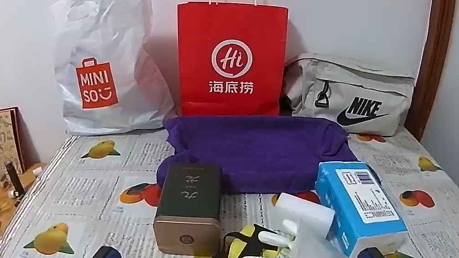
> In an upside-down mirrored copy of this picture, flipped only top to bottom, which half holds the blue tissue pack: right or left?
Right.
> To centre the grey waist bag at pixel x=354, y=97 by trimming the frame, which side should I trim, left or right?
Left.
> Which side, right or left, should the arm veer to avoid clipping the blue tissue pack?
Left.
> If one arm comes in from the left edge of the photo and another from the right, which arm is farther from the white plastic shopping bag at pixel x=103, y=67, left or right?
Right.
